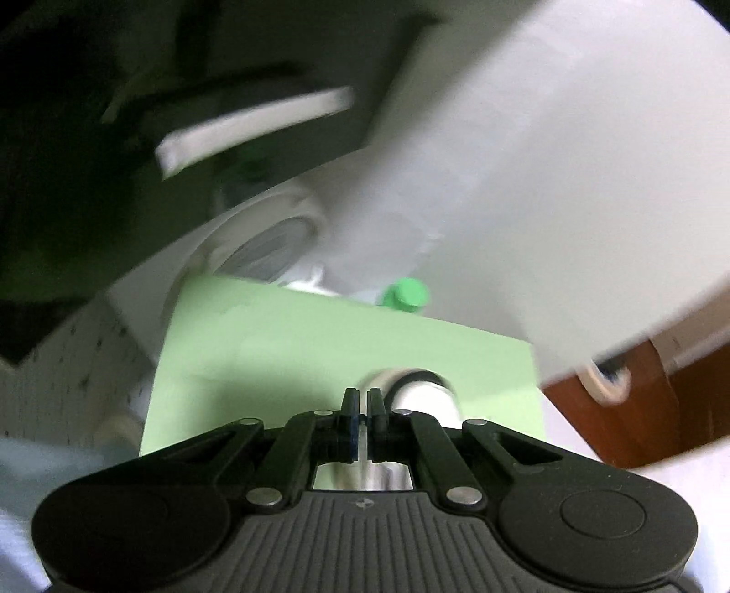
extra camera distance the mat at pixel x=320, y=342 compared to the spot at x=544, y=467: 26.7cm
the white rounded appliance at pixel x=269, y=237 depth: 40.5cm
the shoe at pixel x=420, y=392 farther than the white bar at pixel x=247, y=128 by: 10.1cm
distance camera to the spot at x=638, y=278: 29.7cm
